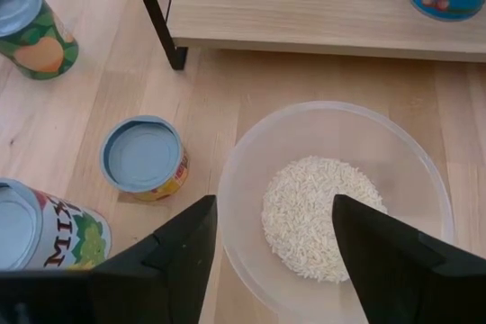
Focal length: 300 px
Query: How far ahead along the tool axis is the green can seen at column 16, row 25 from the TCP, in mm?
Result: about 172 millimeters
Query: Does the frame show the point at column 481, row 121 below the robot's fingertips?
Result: no
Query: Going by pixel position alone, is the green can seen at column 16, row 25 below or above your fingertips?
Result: above
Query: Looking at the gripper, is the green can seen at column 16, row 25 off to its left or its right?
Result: left
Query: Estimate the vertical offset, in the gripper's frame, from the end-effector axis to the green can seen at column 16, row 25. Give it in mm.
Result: up 77 millimeters
